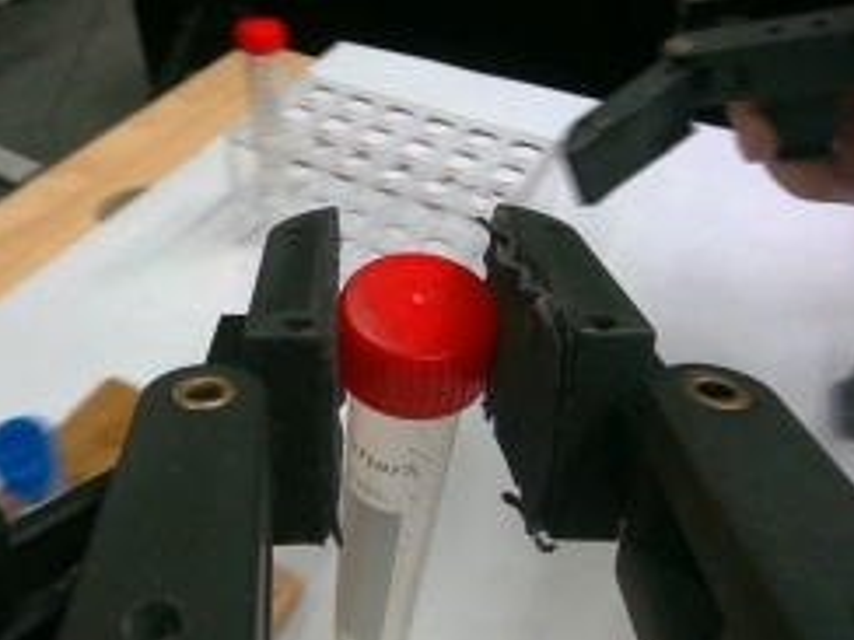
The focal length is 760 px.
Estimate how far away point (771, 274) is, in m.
0.408
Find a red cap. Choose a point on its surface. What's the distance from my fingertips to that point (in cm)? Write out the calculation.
Where the fingertips would meet: at (407, 300), depth ≈ 11.4 cm
Red cap: at (418, 309), depth ≈ 9.4 cm
Forward = object depth - fingertip depth = 9.4 - 11.4 = -2.0 cm
Right of the fingertips ≈ 0.0 cm
Down from the fingertips ≈ 0.0 cm
Total distance = √(forward² + right² + down²) = √((-2.0)² + 0.0² + 0.0²) = 2.0 cm
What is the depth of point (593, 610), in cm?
26.9
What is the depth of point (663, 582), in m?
0.071
